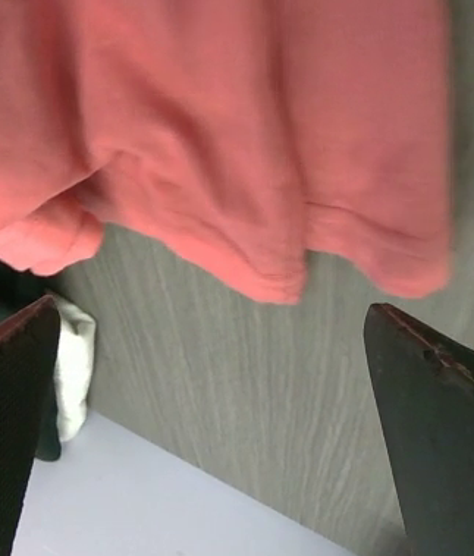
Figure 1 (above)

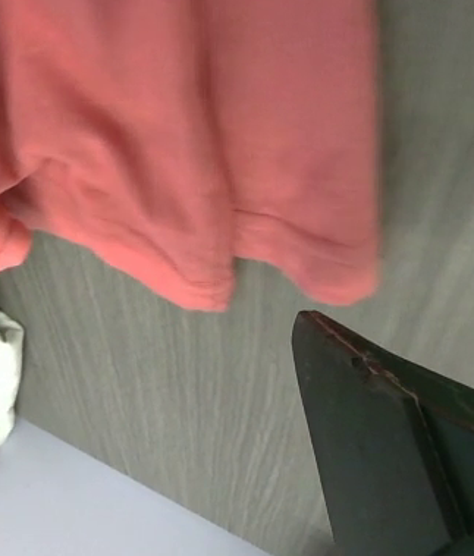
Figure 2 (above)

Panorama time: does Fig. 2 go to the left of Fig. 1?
no
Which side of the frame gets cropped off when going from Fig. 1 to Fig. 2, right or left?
left
